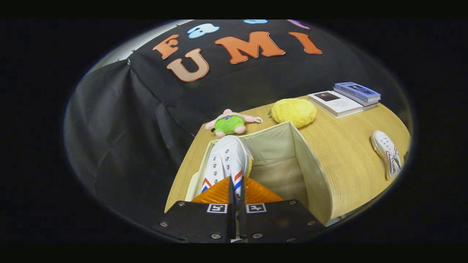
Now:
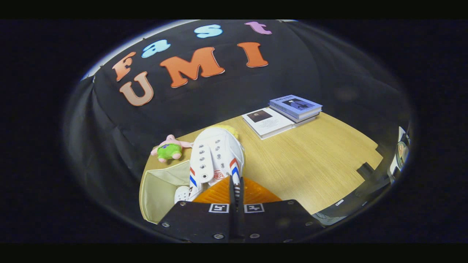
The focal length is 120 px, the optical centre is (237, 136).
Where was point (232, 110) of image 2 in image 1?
[294, 91]
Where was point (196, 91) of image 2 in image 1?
[255, 69]
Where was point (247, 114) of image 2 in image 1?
[313, 94]
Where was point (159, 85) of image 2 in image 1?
[215, 61]
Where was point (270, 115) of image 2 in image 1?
[337, 97]
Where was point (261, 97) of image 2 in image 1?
[322, 81]
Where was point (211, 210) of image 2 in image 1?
on the gripper
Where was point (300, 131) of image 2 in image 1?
[368, 115]
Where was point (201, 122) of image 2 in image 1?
[261, 102]
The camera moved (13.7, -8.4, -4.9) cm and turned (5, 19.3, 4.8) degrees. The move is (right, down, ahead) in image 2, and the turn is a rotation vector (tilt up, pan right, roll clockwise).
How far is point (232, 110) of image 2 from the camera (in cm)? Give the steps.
Match in image 1: (294, 91)
Lens distortion: too large to triangulate
Depth ~ 84.5 cm
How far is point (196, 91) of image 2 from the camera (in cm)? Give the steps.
Match in image 1: (255, 69)
Lens distortion: too large to triangulate
Depth ~ 69.9 cm
